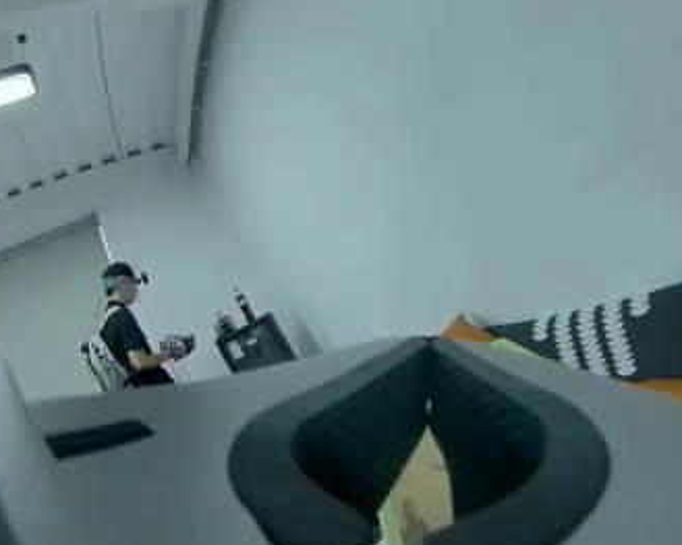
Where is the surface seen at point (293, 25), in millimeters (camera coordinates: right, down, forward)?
(-251, -936, 1030)

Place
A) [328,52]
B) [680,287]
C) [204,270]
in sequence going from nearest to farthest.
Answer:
[680,287] < [328,52] < [204,270]

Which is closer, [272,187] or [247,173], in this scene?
[272,187]

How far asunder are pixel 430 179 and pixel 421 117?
177mm

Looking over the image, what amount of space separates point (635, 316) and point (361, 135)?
3.046 ft

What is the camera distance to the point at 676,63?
236 mm

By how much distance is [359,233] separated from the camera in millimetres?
1243

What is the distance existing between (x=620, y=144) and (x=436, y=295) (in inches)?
29.01

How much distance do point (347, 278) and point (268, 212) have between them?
0.75m

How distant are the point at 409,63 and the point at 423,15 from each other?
134 millimetres

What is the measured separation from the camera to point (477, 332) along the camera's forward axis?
0.85 metres

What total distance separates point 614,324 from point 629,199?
0.28 m

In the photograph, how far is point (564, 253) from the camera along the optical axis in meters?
0.59

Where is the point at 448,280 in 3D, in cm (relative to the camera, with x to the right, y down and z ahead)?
(32.8, 3.5, 95.0)

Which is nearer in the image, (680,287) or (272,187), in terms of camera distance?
(680,287)

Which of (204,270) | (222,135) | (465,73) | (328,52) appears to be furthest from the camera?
(204,270)

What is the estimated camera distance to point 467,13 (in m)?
0.50

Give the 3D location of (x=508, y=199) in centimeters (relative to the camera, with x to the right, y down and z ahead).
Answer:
(38.8, -15.9, 64.9)

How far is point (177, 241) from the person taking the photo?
283.0 centimetres

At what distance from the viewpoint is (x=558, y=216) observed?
56.3cm

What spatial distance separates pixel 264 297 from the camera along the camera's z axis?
282.9cm

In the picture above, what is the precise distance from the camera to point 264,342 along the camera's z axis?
201.5 centimetres

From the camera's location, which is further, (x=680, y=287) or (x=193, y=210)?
(x=193, y=210)
